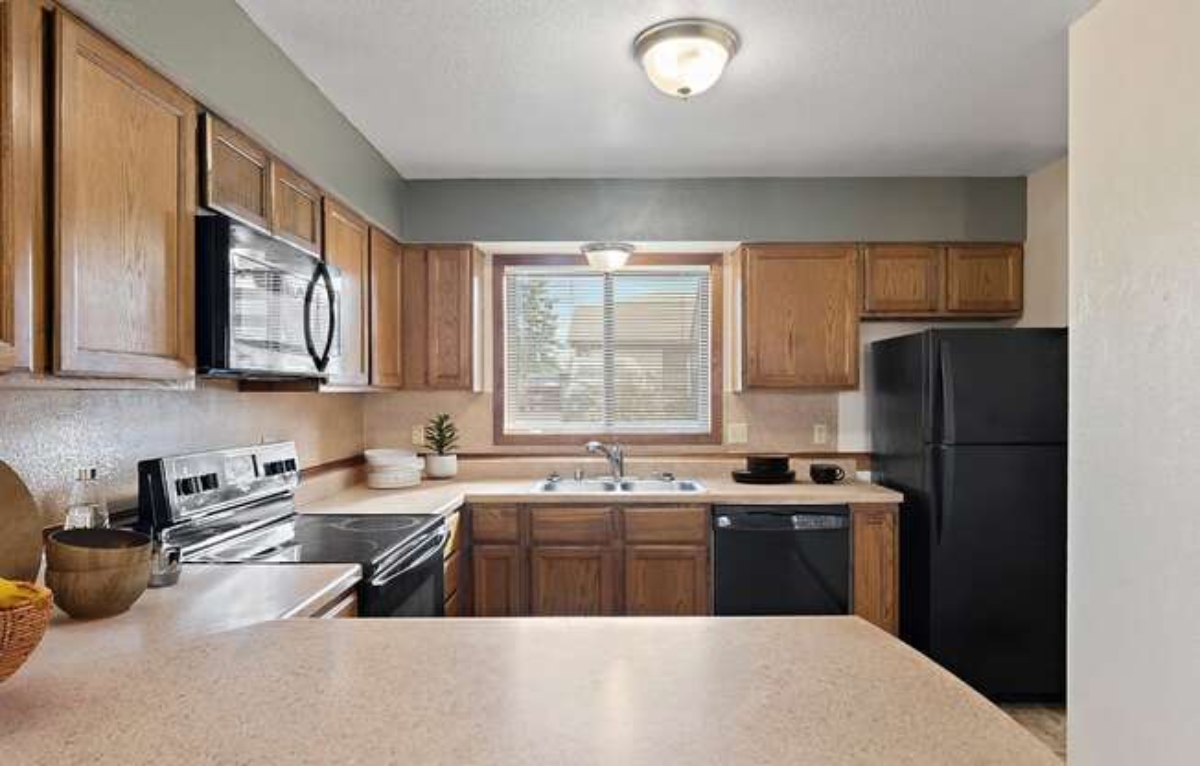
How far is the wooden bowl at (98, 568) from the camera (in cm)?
138.4
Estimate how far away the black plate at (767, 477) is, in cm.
352.7
